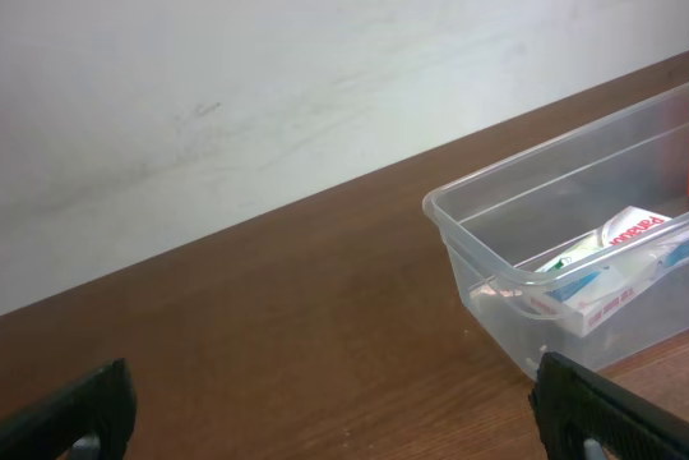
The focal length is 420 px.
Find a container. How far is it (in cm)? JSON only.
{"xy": [465, 210], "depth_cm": 32.1}
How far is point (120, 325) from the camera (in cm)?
48.9
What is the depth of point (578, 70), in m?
0.637
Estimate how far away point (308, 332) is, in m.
0.376
